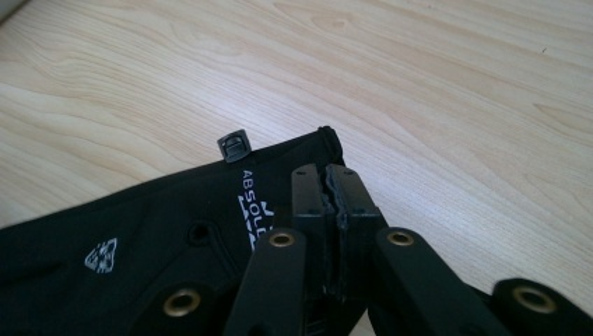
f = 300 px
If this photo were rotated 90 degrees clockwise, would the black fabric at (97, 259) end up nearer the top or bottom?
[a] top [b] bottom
[a] top
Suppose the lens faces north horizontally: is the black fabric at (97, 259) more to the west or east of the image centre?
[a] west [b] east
[a] west
